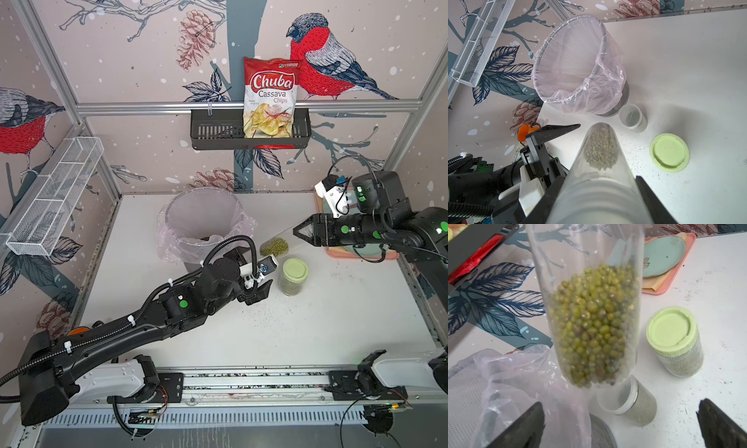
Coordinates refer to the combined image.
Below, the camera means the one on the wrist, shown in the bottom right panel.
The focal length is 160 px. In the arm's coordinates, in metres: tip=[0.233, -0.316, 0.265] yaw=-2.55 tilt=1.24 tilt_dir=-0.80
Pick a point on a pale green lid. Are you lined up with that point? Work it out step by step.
Pale green lid: pixel (675, 341)
Spot straight below the gripper: (690, 446)
Error right in the image ≈ 0.031 m (measured parallel to the ground, though from here the point appears left of the landing spot)
Error up in the image ≈ 0.109 m
Image right, in the arm's axes = (cos(yaw), sin(yaw)) = (cos(-2.55), sin(-2.55)) = (-0.830, -0.558)
Image up, in the arm's axes = (-sin(yaw), cos(yaw)) = (0.558, -0.830)
Move = error right × image right + error up × image up = 0.031 × (-0.830, -0.558) + 0.109 × (0.558, -0.830) = (0.035, -0.108) m
Target = tip + move = (0.233, -0.316) + (0.035, -0.108) = (0.268, -0.424) m
Distance to move = √(0.035² + (-0.108)²) = 0.114 m
Lined up (within 0.02 m)? 0.114 ≥ 0.02, so no
